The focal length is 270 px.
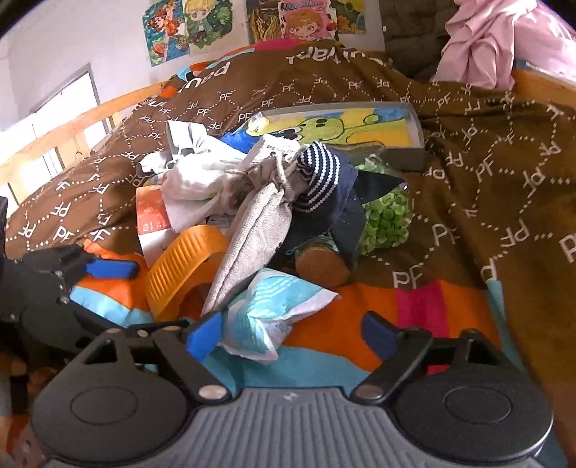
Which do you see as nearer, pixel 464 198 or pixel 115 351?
pixel 115 351

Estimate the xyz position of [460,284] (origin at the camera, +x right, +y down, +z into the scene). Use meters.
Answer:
(0.128, 0.027, 0.172)

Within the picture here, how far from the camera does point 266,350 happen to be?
0.442 ft

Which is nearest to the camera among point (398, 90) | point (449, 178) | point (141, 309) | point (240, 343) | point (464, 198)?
point (240, 343)

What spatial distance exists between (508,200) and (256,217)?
24.0cm

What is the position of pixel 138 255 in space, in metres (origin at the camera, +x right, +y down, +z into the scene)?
(-0.176, 0.006, 0.271)

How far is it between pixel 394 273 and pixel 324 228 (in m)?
0.07

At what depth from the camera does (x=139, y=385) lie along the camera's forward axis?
0.166ft

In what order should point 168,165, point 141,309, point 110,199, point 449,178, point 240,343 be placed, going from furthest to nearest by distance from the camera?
point 110,199
point 168,165
point 449,178
point 141,309
point 240,343

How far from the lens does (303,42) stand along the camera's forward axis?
649 millimetres

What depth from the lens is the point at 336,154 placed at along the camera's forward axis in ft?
0.63

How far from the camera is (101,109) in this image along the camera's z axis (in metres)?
0.60

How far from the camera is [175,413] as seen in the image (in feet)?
0.14

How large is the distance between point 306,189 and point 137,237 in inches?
9.10

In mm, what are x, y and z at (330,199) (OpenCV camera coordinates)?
(28, -37, 191)

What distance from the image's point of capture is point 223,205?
0.811 feet

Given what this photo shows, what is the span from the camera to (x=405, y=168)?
1.031 ft

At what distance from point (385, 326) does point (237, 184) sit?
177 mm

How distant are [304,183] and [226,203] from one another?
3.36 inches

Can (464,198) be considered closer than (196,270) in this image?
No

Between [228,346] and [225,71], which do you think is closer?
[228,346]

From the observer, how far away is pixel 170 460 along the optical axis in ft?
0.10

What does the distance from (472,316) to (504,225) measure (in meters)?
0.11
